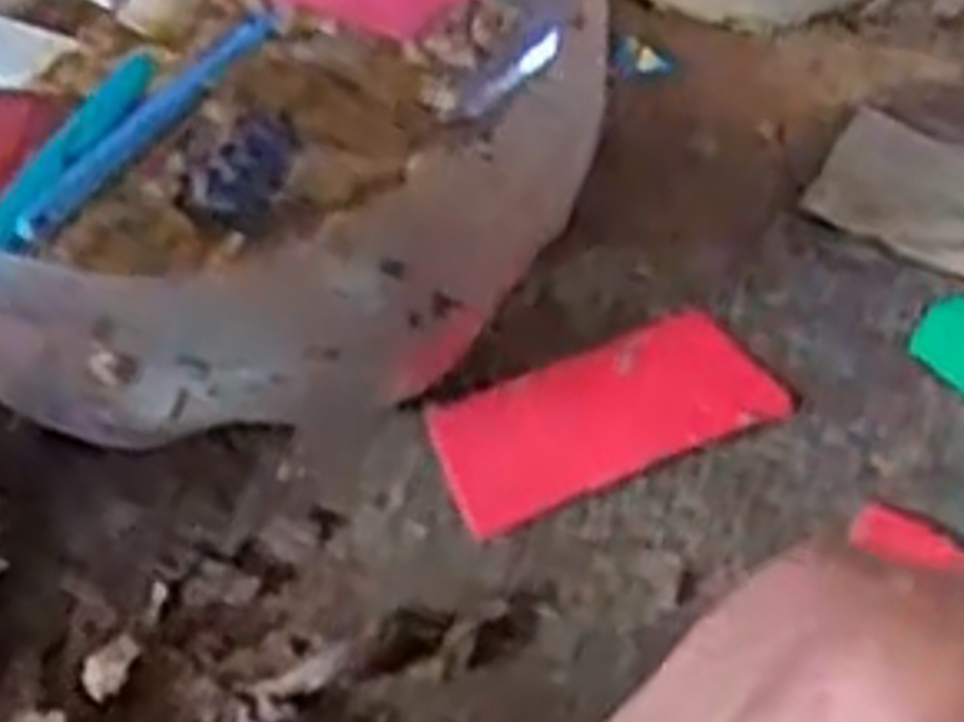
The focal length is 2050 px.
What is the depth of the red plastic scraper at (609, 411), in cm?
67.3
